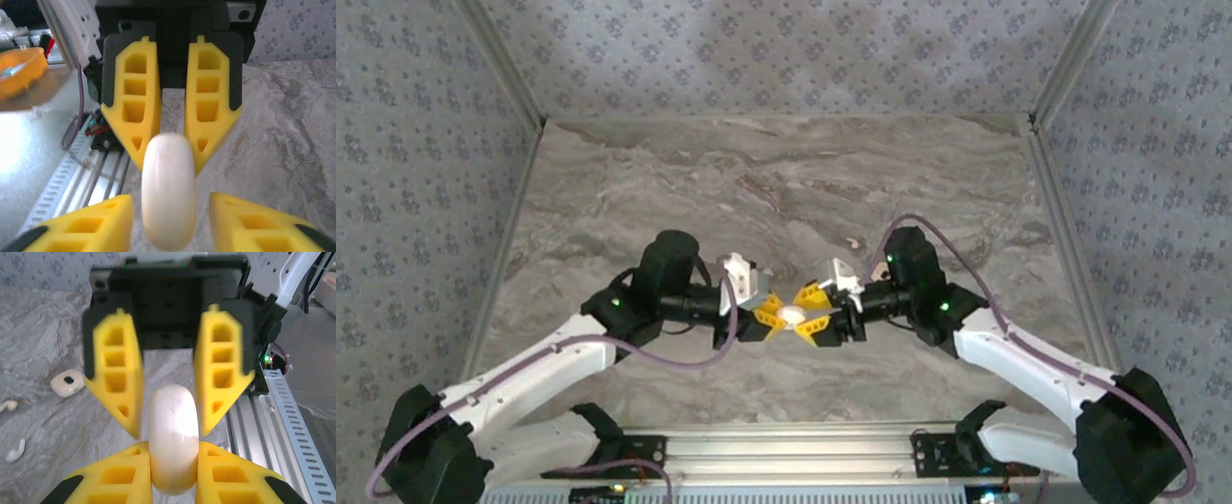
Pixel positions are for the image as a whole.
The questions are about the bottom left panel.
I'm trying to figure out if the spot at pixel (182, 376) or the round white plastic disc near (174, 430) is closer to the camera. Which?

the round white plastic disc near (174, 430)

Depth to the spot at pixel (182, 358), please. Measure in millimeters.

about 436 millimetres

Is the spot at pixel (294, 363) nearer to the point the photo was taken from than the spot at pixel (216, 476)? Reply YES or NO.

NO

